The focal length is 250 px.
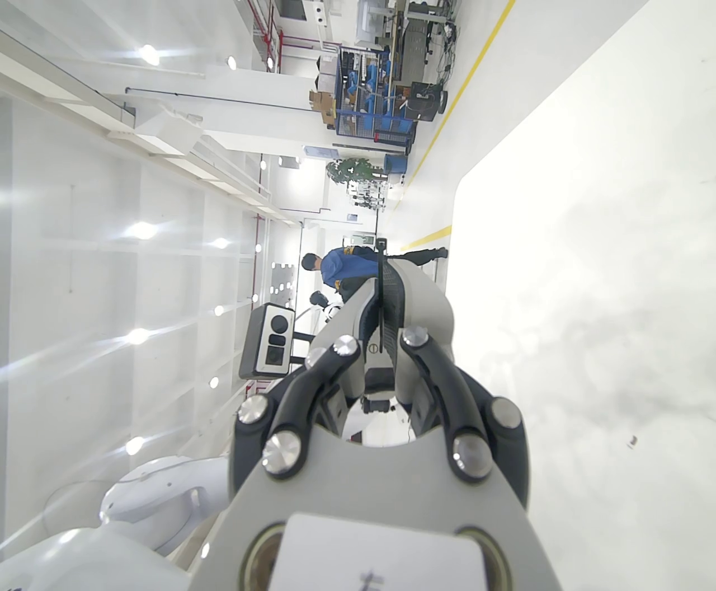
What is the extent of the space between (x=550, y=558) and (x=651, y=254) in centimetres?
32.6

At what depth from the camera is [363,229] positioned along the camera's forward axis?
763.8cm

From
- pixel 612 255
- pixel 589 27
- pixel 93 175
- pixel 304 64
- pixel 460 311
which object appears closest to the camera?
pixel 612 255

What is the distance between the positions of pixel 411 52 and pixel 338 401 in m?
4.80

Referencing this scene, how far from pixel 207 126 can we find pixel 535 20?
16.839 ft

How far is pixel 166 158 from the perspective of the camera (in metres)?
4.48

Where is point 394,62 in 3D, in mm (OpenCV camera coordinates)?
(202, -2974, 3466)

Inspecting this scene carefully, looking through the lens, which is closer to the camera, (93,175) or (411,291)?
(411,291)

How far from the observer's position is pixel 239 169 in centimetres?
600.9

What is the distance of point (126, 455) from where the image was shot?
3.64m

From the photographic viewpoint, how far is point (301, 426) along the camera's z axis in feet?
0.21

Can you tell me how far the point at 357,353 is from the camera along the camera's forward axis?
8.4 centimetres

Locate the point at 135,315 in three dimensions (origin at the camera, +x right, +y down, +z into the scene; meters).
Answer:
(-3.758, 0.595, 3.841)

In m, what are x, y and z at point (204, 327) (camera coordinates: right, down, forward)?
(-3.624, 1.054, 5.141)

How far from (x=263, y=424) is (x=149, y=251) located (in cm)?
550.8

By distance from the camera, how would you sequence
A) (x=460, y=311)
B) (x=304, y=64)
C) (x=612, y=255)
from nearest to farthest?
1. (x=612, y=255)
2. (x=460, y=311)
3. (x=304, y=64)

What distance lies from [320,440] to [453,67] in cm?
406.0

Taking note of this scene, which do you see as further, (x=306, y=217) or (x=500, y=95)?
(x=306, y=217)

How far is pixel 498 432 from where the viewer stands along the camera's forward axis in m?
0.06

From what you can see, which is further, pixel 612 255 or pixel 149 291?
pixel 149 291

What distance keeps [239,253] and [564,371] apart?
7.15 meters

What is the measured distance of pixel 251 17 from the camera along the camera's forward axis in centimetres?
549.7

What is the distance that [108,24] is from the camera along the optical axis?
356.5cm
